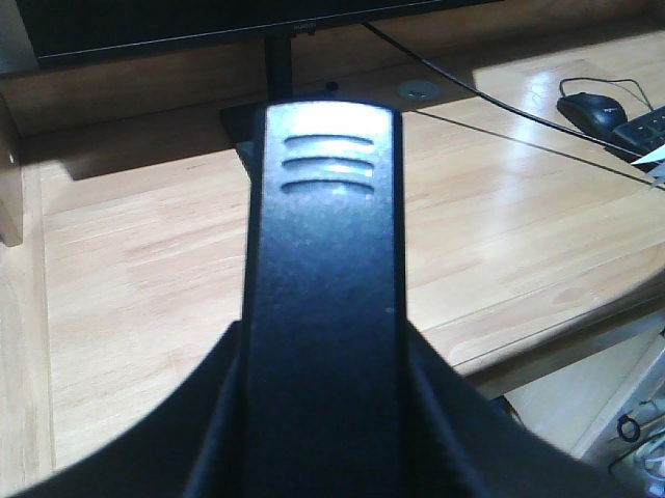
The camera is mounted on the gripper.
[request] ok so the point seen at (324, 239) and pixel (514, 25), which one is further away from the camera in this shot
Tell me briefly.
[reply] Pixel (514, 25), by depth.
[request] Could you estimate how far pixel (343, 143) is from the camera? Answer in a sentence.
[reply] The camera is 0.107 m from pixel (343, 143).
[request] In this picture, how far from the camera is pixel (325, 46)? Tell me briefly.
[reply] 0.775 m from the camera.
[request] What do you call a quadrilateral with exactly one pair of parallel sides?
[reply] A trapezoid (or trapezium)
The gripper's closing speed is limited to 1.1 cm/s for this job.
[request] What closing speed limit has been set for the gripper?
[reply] The gripper's closing speed is limited to 1.1 cm/s.
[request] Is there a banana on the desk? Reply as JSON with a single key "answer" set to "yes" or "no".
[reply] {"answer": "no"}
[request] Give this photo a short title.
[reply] Gripper over a wooden desk
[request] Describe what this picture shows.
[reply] A dark gripper part with three ridges near its tip reaches over a light wooden desk that has a monitor on a stand, some cables, and a black mouse beside a keyboard.
